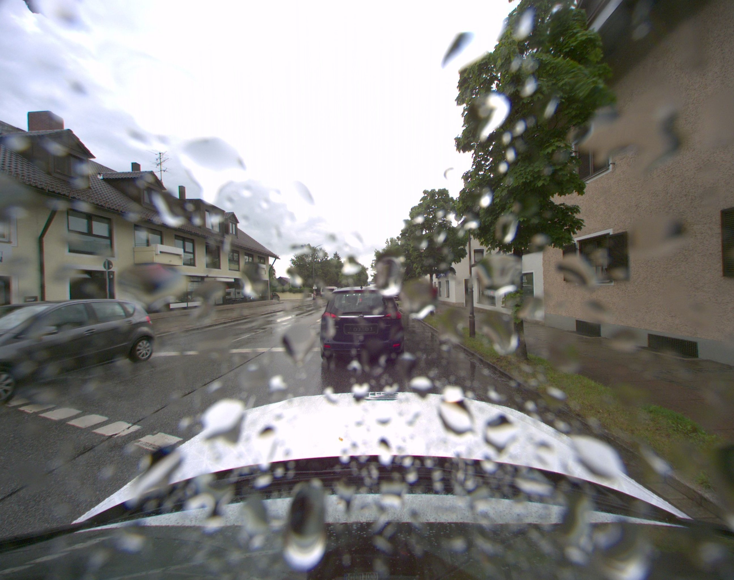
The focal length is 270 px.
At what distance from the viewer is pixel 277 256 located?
123ft

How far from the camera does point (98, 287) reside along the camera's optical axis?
14633 mm

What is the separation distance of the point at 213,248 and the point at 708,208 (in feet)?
98.2

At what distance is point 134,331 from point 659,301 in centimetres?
1172

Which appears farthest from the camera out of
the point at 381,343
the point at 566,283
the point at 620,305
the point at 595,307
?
the point at 566,283

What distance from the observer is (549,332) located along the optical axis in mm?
8501

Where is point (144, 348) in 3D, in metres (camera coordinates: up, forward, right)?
(-1.44, 6.65, -5.51)

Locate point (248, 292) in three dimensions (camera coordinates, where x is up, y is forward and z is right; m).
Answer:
(-0.61, 36.58, -16.52)

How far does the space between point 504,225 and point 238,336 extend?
30.9ft

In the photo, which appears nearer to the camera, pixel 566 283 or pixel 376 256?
pixel 566 283

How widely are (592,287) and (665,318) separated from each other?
207 centimetres

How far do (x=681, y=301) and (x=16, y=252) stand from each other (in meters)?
21.7

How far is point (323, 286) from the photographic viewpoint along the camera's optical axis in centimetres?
5926

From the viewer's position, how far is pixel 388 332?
543cm

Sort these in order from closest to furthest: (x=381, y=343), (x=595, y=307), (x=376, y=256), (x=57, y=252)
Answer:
(x=381, y=343) < (x=595, y=307) < (x=57, y=252) < (x=376, y=256)

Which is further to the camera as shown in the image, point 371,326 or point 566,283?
point 566,283

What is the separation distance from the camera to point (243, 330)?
1173cm

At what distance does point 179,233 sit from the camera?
67.7 feet

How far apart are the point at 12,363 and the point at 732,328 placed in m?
11.7

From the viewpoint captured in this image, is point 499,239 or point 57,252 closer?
point 499,239

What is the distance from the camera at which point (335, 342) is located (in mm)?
5427

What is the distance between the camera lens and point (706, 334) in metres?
5.02

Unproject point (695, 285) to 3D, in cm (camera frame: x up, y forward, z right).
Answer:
(5, 518, 610)
